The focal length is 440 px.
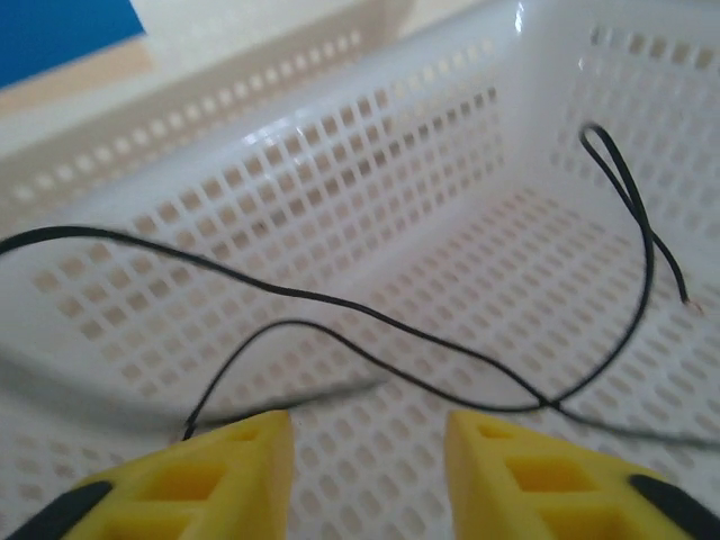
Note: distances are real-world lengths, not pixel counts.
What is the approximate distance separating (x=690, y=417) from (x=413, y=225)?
0.520ft

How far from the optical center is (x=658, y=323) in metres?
0.207

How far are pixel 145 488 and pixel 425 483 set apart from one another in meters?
0.139

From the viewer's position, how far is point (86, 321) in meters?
0.184

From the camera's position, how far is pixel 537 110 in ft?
0.857

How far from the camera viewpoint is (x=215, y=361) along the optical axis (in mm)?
223

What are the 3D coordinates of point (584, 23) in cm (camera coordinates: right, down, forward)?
(11.5, -12.7, 22.6)

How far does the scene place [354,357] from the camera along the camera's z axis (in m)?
0.219

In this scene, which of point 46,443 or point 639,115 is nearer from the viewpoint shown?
point 46,443

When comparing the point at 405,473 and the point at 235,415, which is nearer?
the point at 405,473

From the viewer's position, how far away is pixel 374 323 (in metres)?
0.231

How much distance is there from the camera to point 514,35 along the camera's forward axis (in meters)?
0.241

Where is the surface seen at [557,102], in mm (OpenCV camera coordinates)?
(113, -96, 253)

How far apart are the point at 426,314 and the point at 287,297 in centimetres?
7.4

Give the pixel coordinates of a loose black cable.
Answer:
[369, 312]

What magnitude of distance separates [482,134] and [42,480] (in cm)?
26.4

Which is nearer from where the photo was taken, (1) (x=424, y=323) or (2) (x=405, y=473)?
(2) (x=405, y=473)

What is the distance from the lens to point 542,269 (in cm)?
23.7
